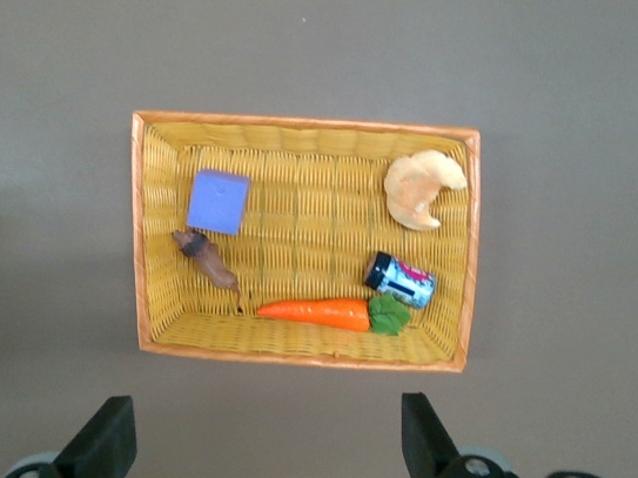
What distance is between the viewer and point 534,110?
1.872 feet

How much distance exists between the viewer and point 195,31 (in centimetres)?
55.2

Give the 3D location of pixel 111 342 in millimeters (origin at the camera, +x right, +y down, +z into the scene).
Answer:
(-279, 139, 597)

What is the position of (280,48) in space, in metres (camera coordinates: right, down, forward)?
(-0.048, -0.235, 0.557)

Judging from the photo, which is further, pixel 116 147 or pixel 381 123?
pixel 116 147

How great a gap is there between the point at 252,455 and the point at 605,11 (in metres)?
0.72

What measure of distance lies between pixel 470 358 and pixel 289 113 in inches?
15.58

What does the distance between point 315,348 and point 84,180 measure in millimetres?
365

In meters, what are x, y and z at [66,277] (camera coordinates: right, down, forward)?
(-0.335, 0.052, 0.586)

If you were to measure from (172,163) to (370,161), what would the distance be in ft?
0.81

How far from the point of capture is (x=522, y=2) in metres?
0.56

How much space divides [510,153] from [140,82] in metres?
0.47

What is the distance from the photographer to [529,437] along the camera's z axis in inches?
24.45

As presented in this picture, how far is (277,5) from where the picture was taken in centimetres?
55.1

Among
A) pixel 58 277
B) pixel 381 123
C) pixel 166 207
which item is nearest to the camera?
pixel 381 123

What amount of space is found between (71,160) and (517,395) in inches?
26.05

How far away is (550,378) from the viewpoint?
612mm

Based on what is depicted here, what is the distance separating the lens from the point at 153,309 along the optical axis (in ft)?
1.77

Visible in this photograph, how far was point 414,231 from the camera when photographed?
0.58 meters

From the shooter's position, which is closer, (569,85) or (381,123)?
(381,123)

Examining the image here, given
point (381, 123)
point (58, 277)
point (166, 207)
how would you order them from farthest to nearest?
point (58, 277)
point (166, 207)
point (381, 123)

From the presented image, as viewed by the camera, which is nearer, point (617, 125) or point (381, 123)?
point (381, 123)

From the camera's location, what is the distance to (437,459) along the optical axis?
0.12 metres
